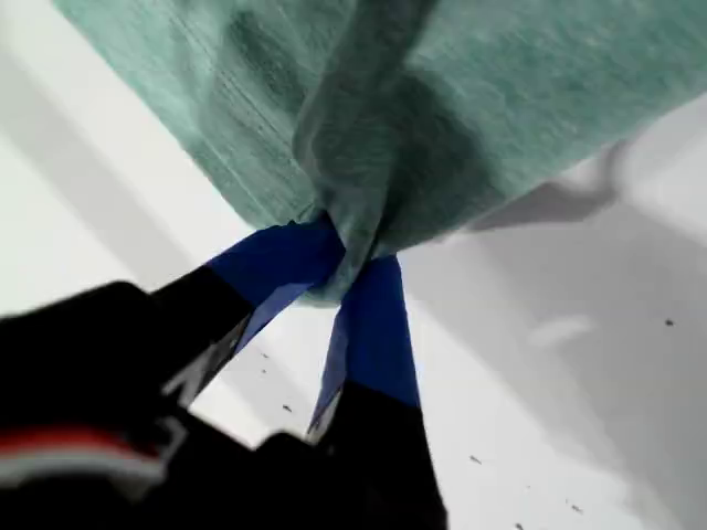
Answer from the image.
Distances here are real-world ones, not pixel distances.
d(the point at <655, 216>, the point at <704, 456>) - 3.1 inches
depth at the point at <704, 456> - 6.0 inches
sensor-to-point at <655, 216> distance - 4.6 inches
